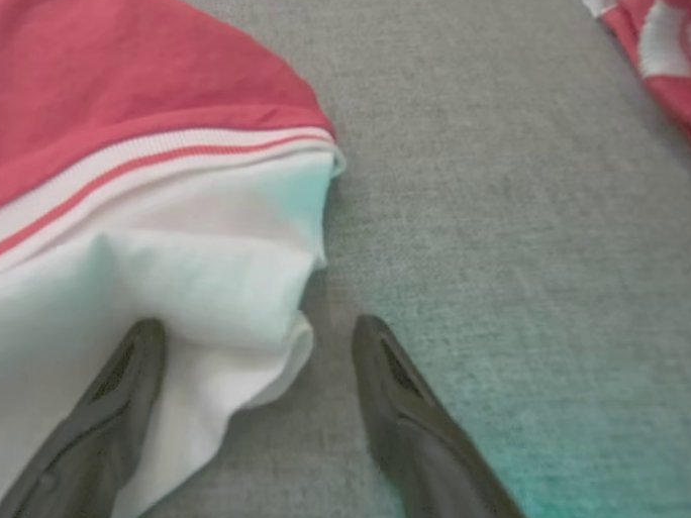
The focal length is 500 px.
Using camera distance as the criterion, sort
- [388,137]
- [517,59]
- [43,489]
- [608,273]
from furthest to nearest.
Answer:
[517,59]
[388,137]
[608,273]
[43,489]

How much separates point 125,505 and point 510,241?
0.307ft

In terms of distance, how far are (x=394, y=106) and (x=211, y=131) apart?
55mm

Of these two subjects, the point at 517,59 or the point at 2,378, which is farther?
the point at 517,59

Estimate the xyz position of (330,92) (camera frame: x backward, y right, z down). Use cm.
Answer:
(-14.8, -0.5, -4.8)

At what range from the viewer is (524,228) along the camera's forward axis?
11.9 centimetres

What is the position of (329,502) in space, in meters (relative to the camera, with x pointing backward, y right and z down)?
(-0.082, -0.002, 0.041)

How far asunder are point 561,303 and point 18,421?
0.344 ft

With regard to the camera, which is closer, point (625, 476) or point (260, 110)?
point (625, 476)

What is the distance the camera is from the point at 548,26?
175 millimetres

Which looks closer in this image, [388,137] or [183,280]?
[183,280]

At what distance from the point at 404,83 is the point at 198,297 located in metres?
0.10

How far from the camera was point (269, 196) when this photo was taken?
104 millimetres

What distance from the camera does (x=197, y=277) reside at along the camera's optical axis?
86 mm

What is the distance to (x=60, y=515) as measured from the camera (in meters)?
0.06

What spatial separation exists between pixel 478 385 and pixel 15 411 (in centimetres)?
8.3

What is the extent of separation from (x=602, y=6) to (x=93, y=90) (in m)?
0.16

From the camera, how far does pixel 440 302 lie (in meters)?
0.11

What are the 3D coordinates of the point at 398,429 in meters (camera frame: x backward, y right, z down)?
(-0.082, 0.008, 0.028)

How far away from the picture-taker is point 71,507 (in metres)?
0.06

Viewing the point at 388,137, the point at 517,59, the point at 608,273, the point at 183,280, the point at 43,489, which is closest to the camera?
the point at 43,489

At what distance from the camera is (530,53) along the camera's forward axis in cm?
16.4

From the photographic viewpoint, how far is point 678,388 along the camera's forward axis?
0.10m
